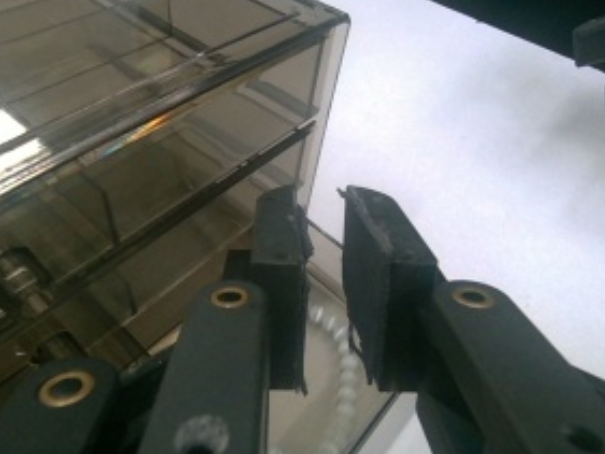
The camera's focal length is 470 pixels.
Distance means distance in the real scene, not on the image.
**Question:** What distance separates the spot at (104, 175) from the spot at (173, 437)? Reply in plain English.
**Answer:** I get 6.0 centimetres.

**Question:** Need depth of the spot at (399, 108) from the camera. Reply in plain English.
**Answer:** About 28.9 centimetres.

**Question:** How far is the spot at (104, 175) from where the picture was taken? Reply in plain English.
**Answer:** Roughly 9.2 centimetres.

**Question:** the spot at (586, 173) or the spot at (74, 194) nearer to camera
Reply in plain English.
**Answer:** The spot at (74, 194), by the look of it.

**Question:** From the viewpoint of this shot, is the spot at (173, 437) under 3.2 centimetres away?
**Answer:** no

